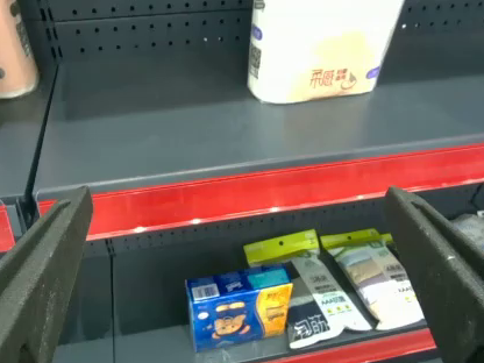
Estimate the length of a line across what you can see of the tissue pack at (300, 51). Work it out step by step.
Real size: about 15.9 cm
Opposite edges: (249, 51), (386, 51)
Size in the image = 386 - 249 = 137 px
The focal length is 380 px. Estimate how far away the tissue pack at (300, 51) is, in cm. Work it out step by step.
Distance from the camera = focal length * real size / size in the image = 380 * 15.9 / 137 = 44.1 cm
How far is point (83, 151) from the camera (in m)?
0.371
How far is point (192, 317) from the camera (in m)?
0.591
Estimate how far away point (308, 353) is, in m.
0.646
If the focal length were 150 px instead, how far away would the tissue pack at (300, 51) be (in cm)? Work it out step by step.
Distance from the camera = focal length * real size / size in the image = 150 * 15.9 / 137 = 17.4 cm
